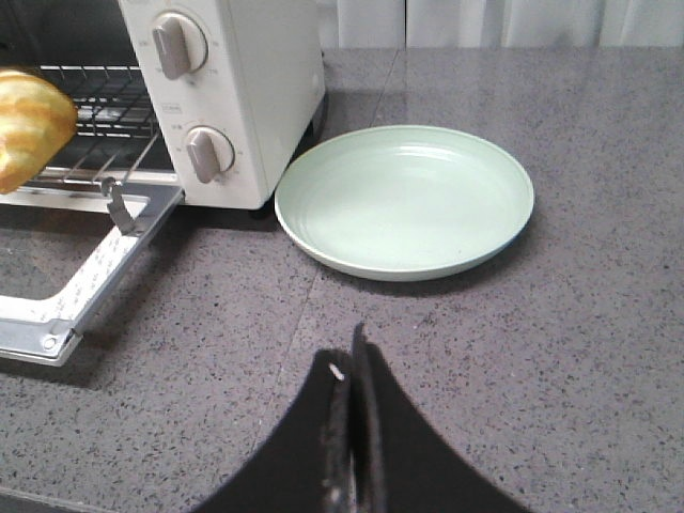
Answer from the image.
proximity winner the spot at pixel 25,213 vs the spot at pixel 496,70: the spot at pixel 25,213
distance the spot at pixel 385,384 to the spot at pixel 496,70: 0.609 m
3D distance between the spot at pixel 375,426 and the spot at pixel 204,330: 0.283 m
the spot at pixel 375,426 range from camera: 0.081 m
farther object (the spot at pixel 385,384 | the spot at pixel 204,330): the spot at pixel 204,330
camera depth of the spot at pixel 151,447: 0.285 m
